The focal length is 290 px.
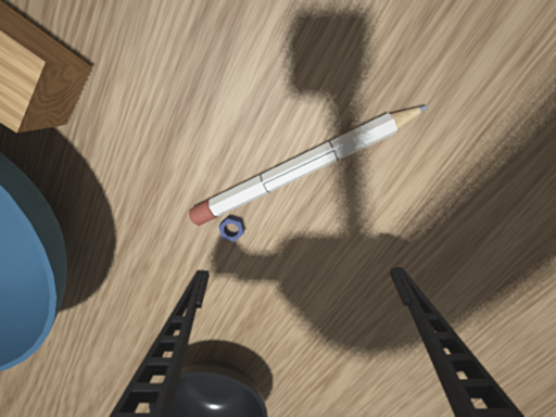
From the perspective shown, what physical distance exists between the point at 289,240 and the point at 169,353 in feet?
0.418

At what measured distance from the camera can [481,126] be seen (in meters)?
0.147

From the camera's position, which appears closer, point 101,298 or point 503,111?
point 503,111

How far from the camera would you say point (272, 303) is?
193 millimetres

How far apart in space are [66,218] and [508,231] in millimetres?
259

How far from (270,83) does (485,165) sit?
0.394ft

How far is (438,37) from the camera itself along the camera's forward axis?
0.133 meters

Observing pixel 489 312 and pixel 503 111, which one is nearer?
pixel 503 111

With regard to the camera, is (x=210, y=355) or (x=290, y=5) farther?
(x=210, y=355)

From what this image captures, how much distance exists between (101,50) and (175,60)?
35mm

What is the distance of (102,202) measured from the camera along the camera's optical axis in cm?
16.9

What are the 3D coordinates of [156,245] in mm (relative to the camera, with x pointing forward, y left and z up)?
(179, 74, -23)

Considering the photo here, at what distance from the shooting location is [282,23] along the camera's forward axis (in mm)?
133

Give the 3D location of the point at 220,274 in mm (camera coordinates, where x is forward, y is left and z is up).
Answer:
(186, 36, -42)

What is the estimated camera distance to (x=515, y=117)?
14.5 cm

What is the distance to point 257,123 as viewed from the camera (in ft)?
0.492

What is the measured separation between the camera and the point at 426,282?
7.22 inches
